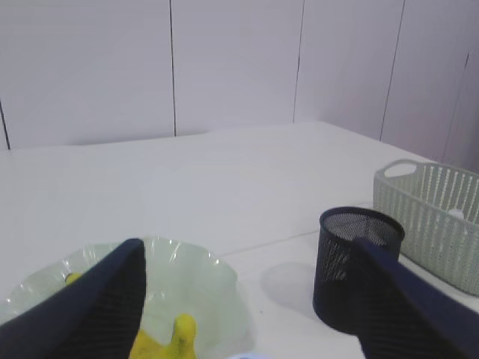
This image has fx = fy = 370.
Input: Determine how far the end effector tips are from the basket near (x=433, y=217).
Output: I'd put it at 39.8 cm.
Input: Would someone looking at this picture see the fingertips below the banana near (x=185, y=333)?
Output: No.
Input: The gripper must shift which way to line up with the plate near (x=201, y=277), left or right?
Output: The plate near (x=201, y=277)? left.
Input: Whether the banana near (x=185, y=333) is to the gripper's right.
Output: no
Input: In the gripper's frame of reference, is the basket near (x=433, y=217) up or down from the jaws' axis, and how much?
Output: It's 14.2 cm down.
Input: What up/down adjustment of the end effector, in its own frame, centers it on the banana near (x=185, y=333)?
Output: It's 12.8 cm down.
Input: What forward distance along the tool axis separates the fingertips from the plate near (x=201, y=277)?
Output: The plate near (x=201, y=277) is 23.7 cm ahead.
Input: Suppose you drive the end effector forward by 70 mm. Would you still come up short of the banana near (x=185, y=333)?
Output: yes
